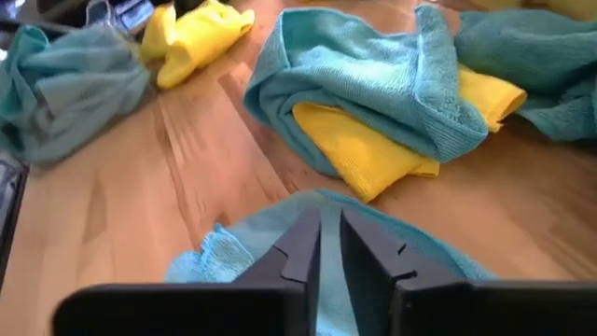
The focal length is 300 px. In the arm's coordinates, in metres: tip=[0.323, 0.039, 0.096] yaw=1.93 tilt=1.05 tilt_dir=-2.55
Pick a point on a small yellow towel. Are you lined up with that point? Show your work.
Small yellow towel: at (191, 42)
Spot straight below the gripper: (386, 295)
Offset right in the picture: about -0.199 m
Offset up in the picture: about 0.333 m
Picture right, in the arm's axes = (cos(yaw), sin(yaw)) = (cos(1.93), sin(1.93)) = (-0.352, 0.936)
Picture up, in the arm's axes = (-sin(yaw), cos(yaw)) = (-0.936, -0.352)
Move = offset right * picture right + offset up * picture up = -0.199 * (-0.352, 0.936) + 0.333 * (-0.936, -0.352) = (-0.242, -0.303) m
Goal = tip + move = (0.323, 0.039) + (-0.242, -0.303) = (0.081, -0.264) m
Distance to move = sqrt((-0.242)^2 + (-0.303)^2) = 0.388 m
Lined up (within 0.02 m)? 0.388 >= 0.02, so no
